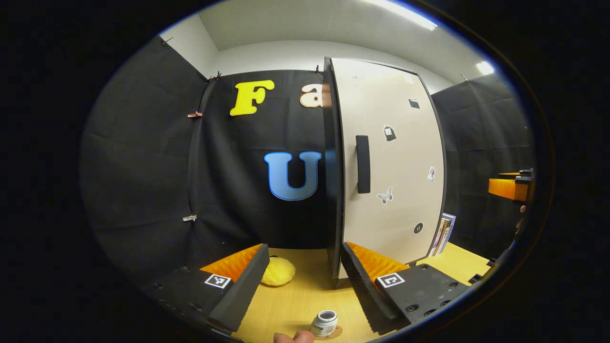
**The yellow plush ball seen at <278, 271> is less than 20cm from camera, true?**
no

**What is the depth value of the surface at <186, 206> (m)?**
Around 0.658m.

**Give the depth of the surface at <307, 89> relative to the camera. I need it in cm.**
83.4cm, roughly.

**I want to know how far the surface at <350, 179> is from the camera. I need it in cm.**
34.2cm or so.

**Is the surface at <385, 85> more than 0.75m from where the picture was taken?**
no

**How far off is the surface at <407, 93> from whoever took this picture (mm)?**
344mm or so.

